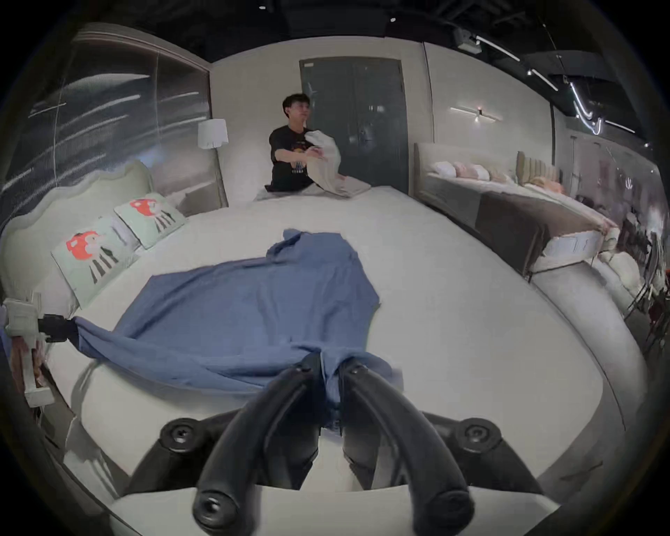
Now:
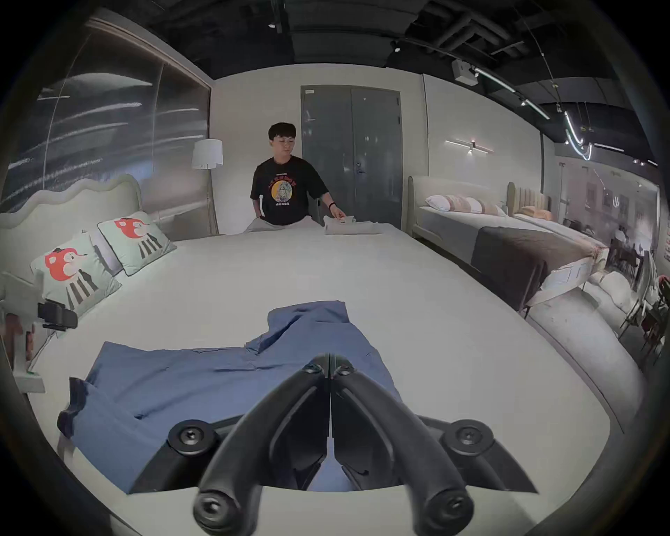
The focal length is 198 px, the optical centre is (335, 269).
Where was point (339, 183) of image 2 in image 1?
[345, 153]
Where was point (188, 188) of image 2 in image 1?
[197, 167]
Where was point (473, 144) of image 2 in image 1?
[480, 112]
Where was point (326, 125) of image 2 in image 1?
[328, 97]
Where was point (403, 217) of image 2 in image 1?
[410, 184]
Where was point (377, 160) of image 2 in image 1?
[382, 128]
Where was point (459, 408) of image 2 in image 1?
[423, 322]
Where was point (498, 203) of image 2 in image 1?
[507, 171]
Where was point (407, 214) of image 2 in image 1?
[413, 182]
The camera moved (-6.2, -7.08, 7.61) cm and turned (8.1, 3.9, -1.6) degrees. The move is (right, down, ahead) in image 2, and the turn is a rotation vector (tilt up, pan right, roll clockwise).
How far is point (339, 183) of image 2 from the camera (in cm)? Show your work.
In image 1: (345, 153)
Lens distortion: too large to triangulate
Depth by eye: about 262.5 cm
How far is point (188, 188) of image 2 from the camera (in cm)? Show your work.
In image 1: (197, 167)
Lens distortion: too large to triangulate
Depth by eye: about 183.7 cm
